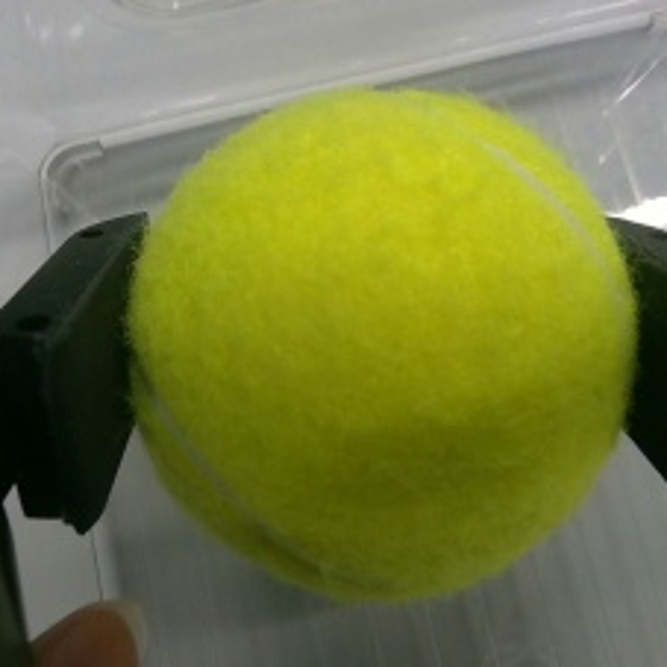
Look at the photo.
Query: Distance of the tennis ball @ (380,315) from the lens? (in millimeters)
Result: Estimated at 74 millimeters.
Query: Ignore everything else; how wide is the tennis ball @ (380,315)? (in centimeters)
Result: Around 6.7 centimeters, I'd say.
